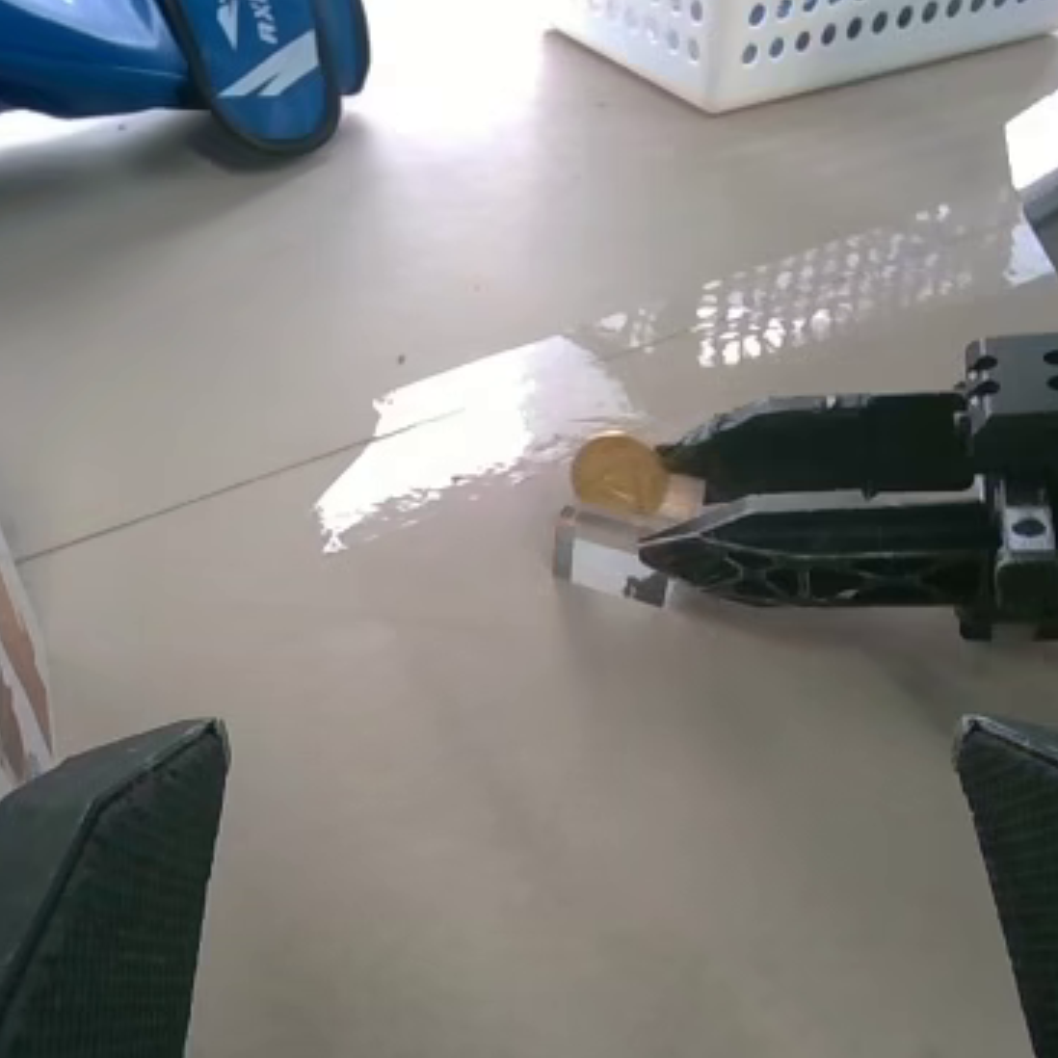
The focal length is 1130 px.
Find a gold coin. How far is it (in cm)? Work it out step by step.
Pixel: (620, 472)
Edge pixels: (577, 461), (669, 484)
Size in the image = sqrt((669 - 577)^2 + (484 - 461)^2) = 95 px
Real size: about 2.4 cm
Depth = focal length * real size / size in the image = 1130 * 2.4 / 95 = 28.5 cm
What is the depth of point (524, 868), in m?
0.23
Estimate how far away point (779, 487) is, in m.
0.28
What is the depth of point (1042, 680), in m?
0.26
